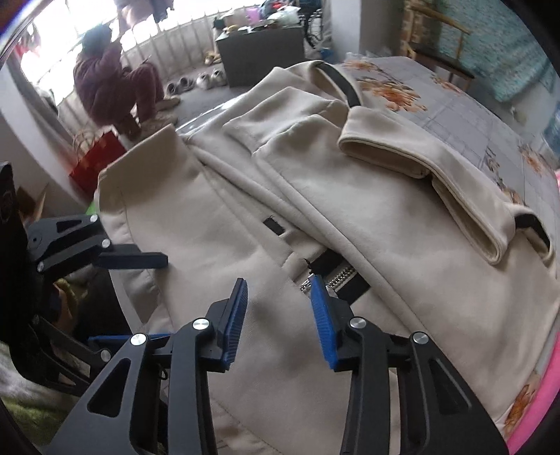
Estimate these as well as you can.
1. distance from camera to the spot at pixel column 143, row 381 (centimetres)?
4.6 centimetres
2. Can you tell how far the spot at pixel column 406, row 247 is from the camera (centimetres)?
13.1 centimetres
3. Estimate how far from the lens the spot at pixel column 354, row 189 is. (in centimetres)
16.4 centimetres
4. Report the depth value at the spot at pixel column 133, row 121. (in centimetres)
100.6 centimetres
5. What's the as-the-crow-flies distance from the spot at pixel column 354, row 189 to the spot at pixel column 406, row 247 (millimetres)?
62 millimetres
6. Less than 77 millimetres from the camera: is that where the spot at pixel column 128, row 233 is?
no
